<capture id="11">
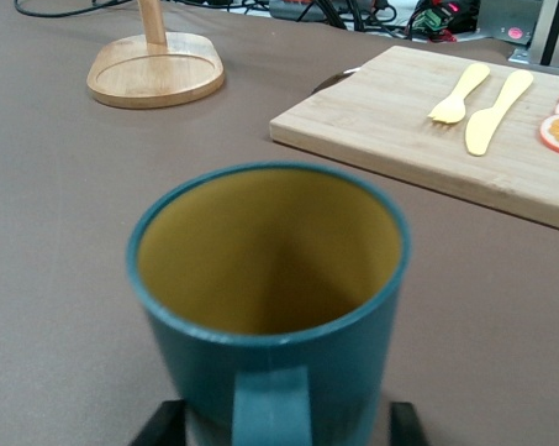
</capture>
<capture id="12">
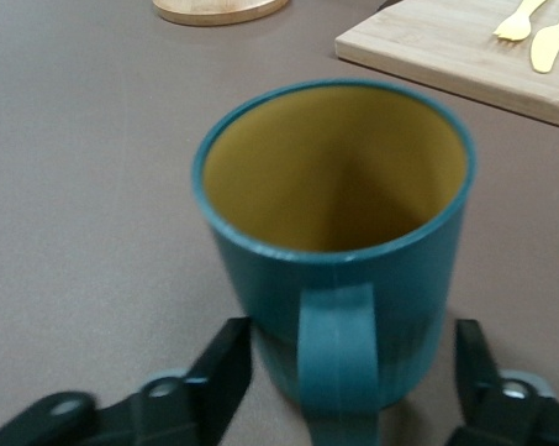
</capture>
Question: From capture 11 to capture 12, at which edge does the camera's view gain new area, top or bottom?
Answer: bottom

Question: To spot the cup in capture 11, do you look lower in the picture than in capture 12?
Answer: yes

